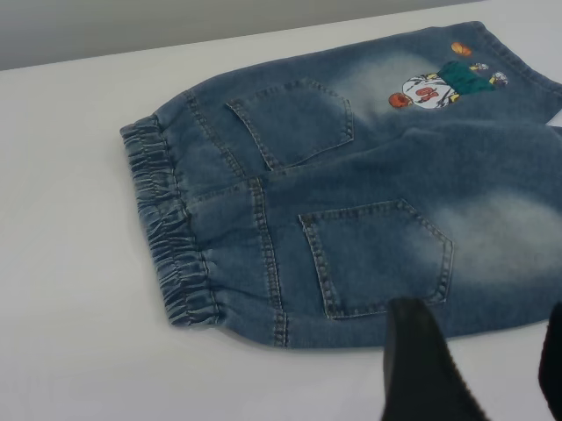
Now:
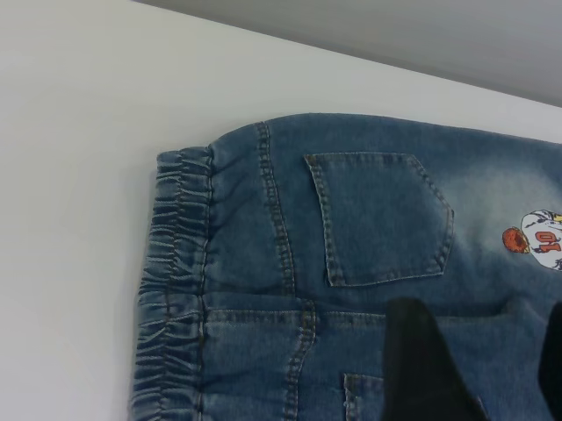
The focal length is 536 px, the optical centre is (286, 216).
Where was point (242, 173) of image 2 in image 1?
[183, 124]
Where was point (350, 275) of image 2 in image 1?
[284, 161]
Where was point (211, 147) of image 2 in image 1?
[154, 114]
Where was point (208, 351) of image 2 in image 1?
[194, 224]
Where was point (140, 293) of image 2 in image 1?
[138, 211]
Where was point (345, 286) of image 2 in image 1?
[282, 167]
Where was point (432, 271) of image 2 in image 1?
[344, 140]
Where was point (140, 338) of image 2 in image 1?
[147, 233]
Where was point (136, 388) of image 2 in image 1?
[156, 261]
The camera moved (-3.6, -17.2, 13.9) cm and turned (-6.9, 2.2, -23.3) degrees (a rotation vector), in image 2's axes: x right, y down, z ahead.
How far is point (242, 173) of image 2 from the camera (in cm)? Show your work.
In image 1: (183, 124)
Lens distortion: small
Without the rotation = (183, 124) rotated by (6.9, -2.2, 23.3) degrees = (218, 17)
Parallax in y = 17 − 173 = -156 px
Pixels from centre = 17 − 216 = -199 px
Depth = (focal length × move down − pixels from centre × move ahead) ÷ parallax = (536 × (-17.2) − (-199) × 13.9) ÷ (-156) = (-9219.2 − (-2766.1)) ÷ (-156) = -6453.1 ÷ (-156) = 41.4 cm
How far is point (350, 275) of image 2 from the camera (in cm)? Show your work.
In image 1: (284, 161)
Lens distortion: small
Without the rotation = (284, 161) rotated by (6.9, -2.2, 23.3) degrees = (299, 96)
Parallax in y = 96 − 275 = -179 px
Pixels from centre = 96 − 216 = -120 px
Depth = (focal length × move down − pixels from centre × move ahead) ÷ parallax = (536 × (-17.2) − (-120) × 13.9) ÷ (-179) = (-9219.2 − (-1668)) ÷ (-179) = -7551.2 ÷ (-179) = 42.2 cm
